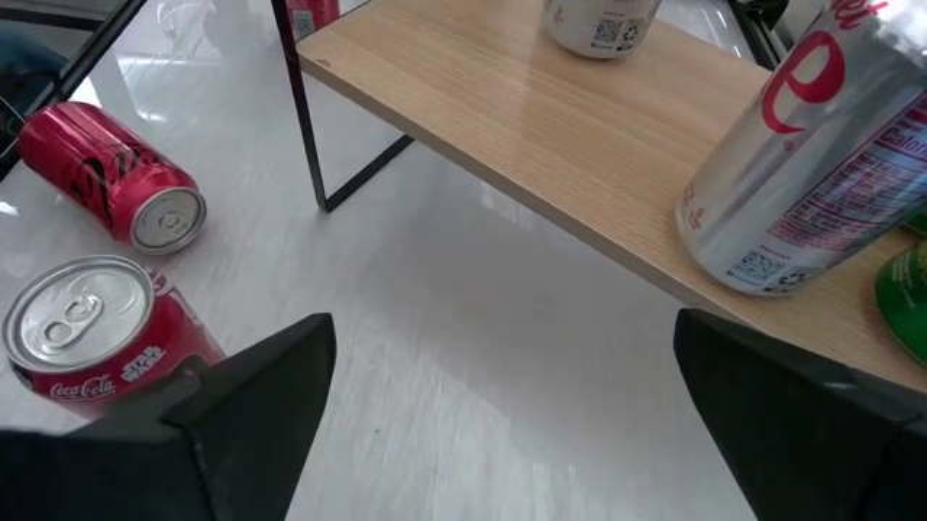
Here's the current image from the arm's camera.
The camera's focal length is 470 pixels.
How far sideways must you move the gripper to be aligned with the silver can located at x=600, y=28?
right by 6.7 cm

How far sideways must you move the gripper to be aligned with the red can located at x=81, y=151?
left by 26.4 cm

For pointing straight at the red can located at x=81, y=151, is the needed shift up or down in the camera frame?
up

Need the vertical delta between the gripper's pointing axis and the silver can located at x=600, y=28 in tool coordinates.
up by 8.6 cm

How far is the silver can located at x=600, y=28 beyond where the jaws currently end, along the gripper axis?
roughly 20.2 cm

